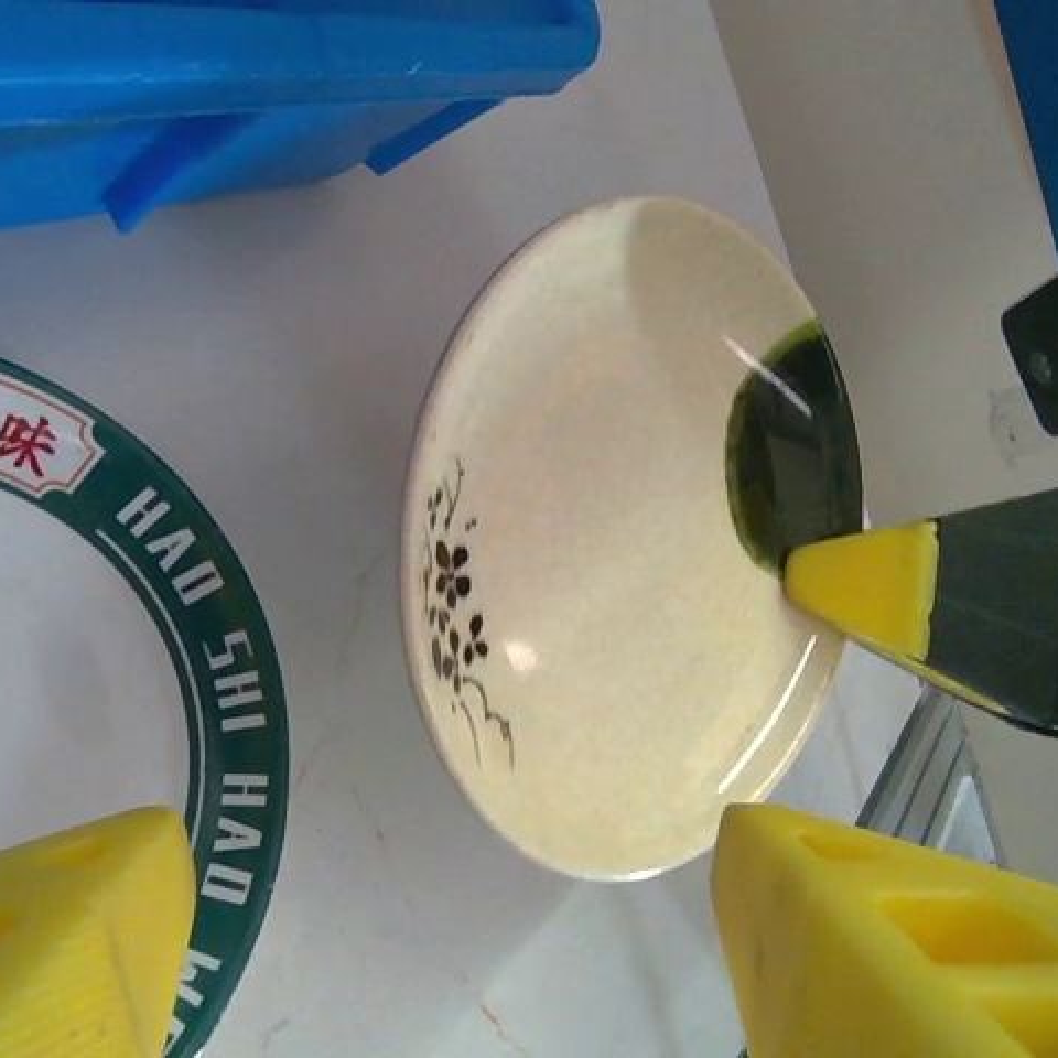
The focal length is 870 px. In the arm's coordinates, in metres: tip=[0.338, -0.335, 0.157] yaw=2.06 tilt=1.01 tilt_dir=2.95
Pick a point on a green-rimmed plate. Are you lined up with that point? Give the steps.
Green-rimmed plate: at (206, 640)
Spot straight below the gripper: (20, 809)
Offset right in the picture ≈ 0.037 m
Offset up in the picture ≈ 0.039 m
Picture right, in the arm's axes = (cos(yaw), sin(yaw)) = (cos(2.06), sin(2.06)) = (-0.470, 0.883)
Picture up, in the arm's axes = (-sin(yaw), cos(yaw)) = (-0.883, -0.470)
Move = offset right × picture right + offset up × picture up = 0.037 × (-0.470, 0.883) + 0.039 × (-0.883, -0.470) = (-0.052, 0.014) m
New position = tip + move = (0.338, -0.335) + (-0.052, 0.014) = (0.286, -0.321) m
Length of the move = √((-0.052)² + 0.014²) = 0.054 m
Lined up (within 0.02 m)? 0.054 ≥ 0.02, so no
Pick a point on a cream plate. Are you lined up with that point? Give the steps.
Cream plate: at (613, 530)
Spot straight below the gripper: (20, 809)
Offset right in the picture ≈ 0.105 m
Offset up in the picture ≈ 0.065 m
Picture right, in the arm's axes = (cos(yaw), sin(yaw)) = (cos(2.06), sin(2.06)) = (-0.470, 0.883)
Picture up, in the arm's axes = (-sin(yaw), cos(yaw)) = (-0.883, -0.470)
Move = offset right × picture right + offset up × picture up = 0.105 × (-0.470, 0.883) + 0.065 × (-0.883, -0.470) = (-0.107, 0.062) m
New position = tip + move = (0.338, -0.335) + (-0.107, 0.062) = (0.231, -0.273) m
Length of the move = √((-0.107)² + 0.062²) = 0.124 m
Lined up (within 0.02 m)? 0.124 ≥ 0.02, so no
